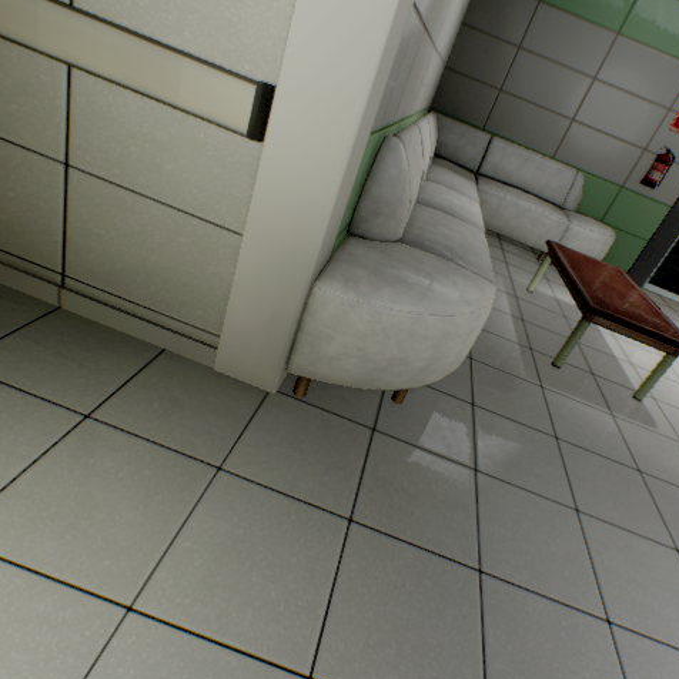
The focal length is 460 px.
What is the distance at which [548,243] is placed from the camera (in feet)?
13.5

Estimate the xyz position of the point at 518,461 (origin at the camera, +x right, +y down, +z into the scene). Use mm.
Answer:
(886, 594, 2203)

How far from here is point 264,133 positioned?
156cm

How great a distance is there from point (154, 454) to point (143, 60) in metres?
1.32

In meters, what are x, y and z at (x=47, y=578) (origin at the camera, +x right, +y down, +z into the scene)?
(-0.74, 0.61, 1.27)

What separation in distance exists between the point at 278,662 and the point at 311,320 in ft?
3.61

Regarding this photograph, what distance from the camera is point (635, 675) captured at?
1480 millimetres

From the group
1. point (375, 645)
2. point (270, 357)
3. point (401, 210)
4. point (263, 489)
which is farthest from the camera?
point (401, 210)

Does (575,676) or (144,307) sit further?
(144,307)

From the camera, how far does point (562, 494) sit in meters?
2.10

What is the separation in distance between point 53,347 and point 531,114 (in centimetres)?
589

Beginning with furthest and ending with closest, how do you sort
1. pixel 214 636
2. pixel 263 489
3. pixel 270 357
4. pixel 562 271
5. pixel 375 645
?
1. pixel 562 271
2. pixel 270 357
3. pixel 263 489
4. pixel 375 645
5. pixel 214 636

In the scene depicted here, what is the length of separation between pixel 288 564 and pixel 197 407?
0.73 metres

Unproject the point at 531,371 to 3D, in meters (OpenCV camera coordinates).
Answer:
(1.31, 0.21, 3.02)

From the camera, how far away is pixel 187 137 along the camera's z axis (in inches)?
65.2

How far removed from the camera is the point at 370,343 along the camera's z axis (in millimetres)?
1890

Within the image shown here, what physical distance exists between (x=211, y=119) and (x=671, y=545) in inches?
104

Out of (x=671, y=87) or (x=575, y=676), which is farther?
(x=671, y=87)

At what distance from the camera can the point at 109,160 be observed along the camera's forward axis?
69.7 inches

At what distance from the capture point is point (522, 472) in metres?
2.14

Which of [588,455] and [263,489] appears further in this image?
[588,455]

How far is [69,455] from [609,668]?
6.20 ft

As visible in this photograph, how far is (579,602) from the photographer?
1.65 m
